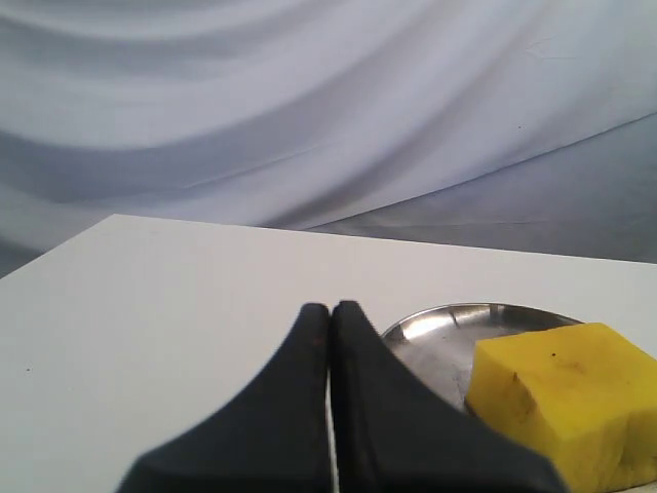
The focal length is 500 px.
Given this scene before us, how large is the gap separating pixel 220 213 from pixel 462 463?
1224mm

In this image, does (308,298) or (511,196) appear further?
(511,196)

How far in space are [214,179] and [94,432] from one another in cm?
87.3

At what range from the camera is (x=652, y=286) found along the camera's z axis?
1.942 feet

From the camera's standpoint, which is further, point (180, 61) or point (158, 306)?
point (180, 61)

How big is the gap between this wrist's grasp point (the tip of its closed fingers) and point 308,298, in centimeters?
45.7

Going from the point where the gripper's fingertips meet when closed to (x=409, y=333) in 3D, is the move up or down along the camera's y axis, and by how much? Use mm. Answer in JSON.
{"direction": "down", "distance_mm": 75}

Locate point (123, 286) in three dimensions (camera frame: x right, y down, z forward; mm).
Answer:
(-240, 74, 602)

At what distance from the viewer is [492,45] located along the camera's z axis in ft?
3.632

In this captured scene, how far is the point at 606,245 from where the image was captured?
1.248 metres

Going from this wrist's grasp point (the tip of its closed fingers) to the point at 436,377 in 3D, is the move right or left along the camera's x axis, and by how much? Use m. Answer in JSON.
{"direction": "right", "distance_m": 0.094}

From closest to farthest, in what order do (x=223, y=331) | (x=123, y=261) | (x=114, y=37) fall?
(x=223, y=331), (x=123, y=261), (x=114, y=37)

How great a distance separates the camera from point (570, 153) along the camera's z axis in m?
1.176

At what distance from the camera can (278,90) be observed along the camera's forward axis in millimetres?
1153

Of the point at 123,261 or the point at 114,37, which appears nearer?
the point at 123,261

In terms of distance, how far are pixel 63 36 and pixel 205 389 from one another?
999 millimetres

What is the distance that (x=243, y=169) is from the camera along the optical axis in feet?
3.974

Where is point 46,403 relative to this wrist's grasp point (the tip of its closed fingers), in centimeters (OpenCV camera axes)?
(-23.3, 11.6, 30.2)

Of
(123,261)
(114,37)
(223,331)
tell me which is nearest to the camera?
(223,331)

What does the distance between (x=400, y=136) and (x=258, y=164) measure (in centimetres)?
34.4

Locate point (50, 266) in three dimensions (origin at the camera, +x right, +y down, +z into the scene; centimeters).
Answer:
(-35.0, 5.4, 64.7)

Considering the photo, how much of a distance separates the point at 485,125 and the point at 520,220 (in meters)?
0.255

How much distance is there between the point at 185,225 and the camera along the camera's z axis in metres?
0.776

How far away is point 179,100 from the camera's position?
1156mm

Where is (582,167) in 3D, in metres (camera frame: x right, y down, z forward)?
(0.595, -0.130, 1.186)

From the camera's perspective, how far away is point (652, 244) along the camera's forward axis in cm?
123.3

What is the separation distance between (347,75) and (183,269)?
2.215ft
